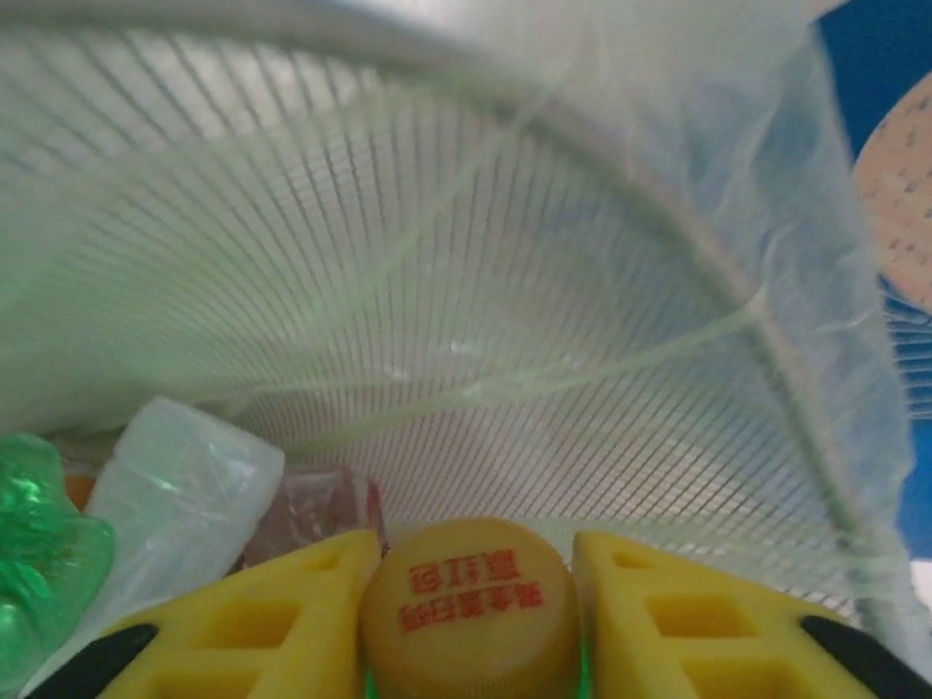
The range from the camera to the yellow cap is 2.8 in.
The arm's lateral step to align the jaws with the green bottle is 3.7 in left.
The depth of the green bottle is 5.0 in.
